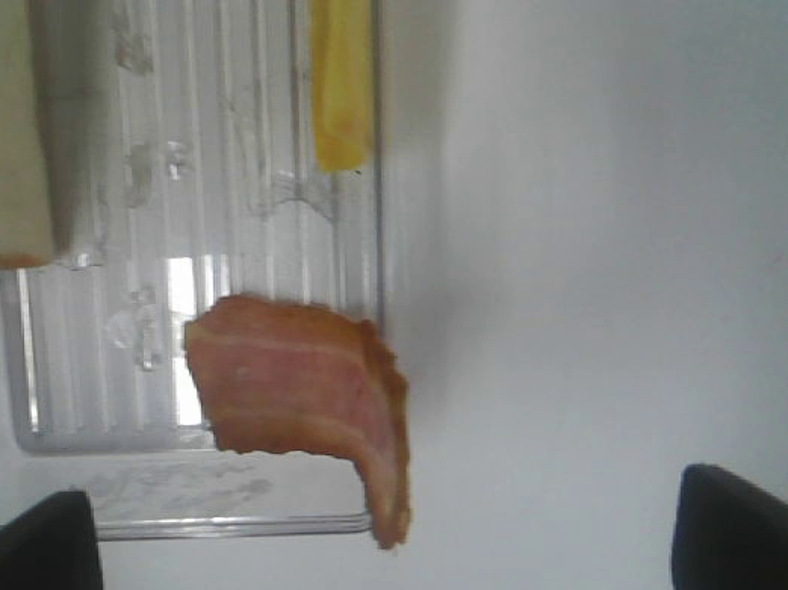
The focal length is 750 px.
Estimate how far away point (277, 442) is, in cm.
24.2
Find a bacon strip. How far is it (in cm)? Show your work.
Pixel: (291, 377)
Edges: (284, 451), (364, 321)
Apparent size = sqrt((364 - 284)^2 + (451 - 321)^2) = 153 px
Actual size ≈ 4.9 cm
Distance from the camera = focal length * actual size / apparent size = 750 * 4.9 / 153 = 24.0 cm
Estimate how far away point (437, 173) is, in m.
0.236
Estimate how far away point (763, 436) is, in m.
0.241
